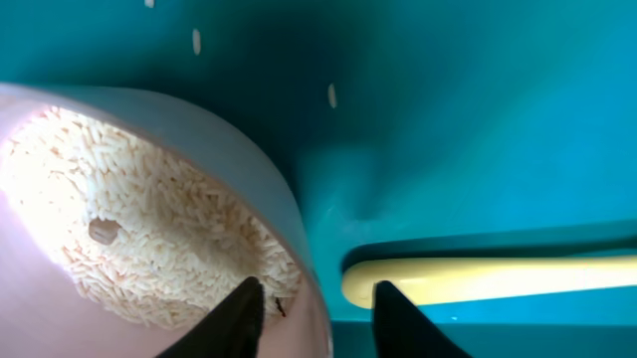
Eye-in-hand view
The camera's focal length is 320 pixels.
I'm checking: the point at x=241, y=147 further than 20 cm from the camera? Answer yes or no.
no
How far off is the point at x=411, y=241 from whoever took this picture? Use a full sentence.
The point at x=411, y=241 lies at roughly 11.5 cm from the camera.
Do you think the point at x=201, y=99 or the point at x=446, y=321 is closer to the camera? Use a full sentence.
For the point at x=201, y=99 versus the point at x=446, y=321, closer to the camera is the point at x=201, y=99.
